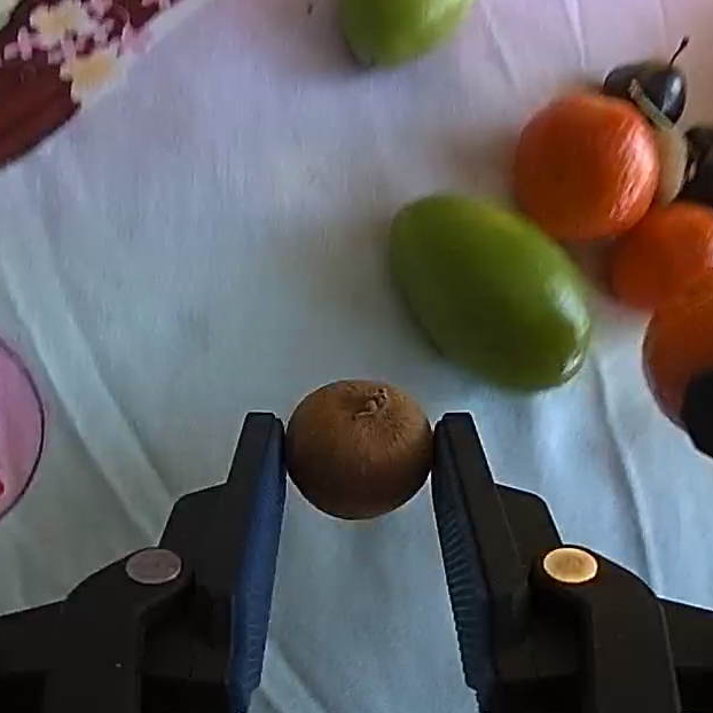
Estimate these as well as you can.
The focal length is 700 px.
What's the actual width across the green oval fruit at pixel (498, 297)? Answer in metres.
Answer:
Approx. 0.037 m
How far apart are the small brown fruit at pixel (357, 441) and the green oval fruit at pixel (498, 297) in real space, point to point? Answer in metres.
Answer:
Approx. 0.057 m
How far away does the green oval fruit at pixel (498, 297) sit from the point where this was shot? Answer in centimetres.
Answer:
Approx. 15.4 cm
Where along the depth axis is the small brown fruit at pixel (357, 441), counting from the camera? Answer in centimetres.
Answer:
Approx. 11.2 cm
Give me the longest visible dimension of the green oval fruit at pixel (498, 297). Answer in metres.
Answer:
Approx. 0.054 m
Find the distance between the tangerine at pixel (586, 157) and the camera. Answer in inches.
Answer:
Approx. 6.8 in
